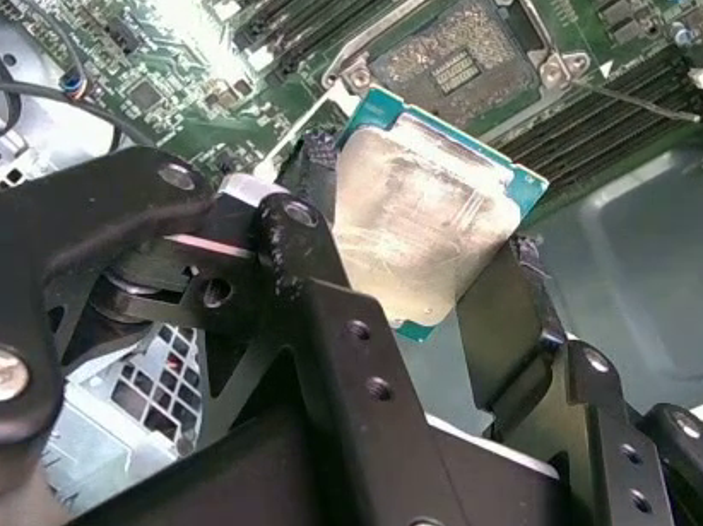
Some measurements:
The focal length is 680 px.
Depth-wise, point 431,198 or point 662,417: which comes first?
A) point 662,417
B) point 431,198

A)

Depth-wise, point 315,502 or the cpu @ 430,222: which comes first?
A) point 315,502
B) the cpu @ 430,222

A)

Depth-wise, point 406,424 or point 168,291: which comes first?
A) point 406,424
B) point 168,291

A)

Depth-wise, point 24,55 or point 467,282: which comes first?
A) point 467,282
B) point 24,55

A)

